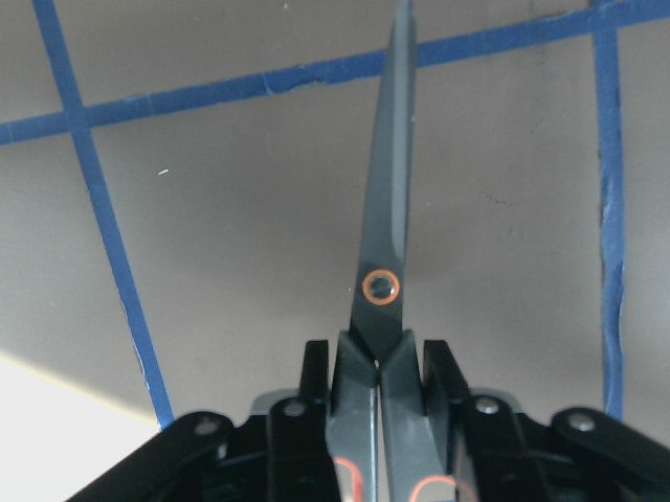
How far is it from the spot at (120, 106) over to the spot at (634, 198)?
(A) 24 cm
(B) 52 cm
A
In three-dimensional space, how far apart are the spot at (278, 313) and the spot at (209, 416)?
(A) 14 cm
(B) 66 cm
(C) 30 cm
(D) 142 cm
A
Where along the depth axis is the spot at (598, 203), counting from the camera?
(A) 11 cm
(B) 23 cm
B
The spot at (477, 237) and the spot at (118, 458): distance?
(A) 12 cm
(B) 23 cm
B
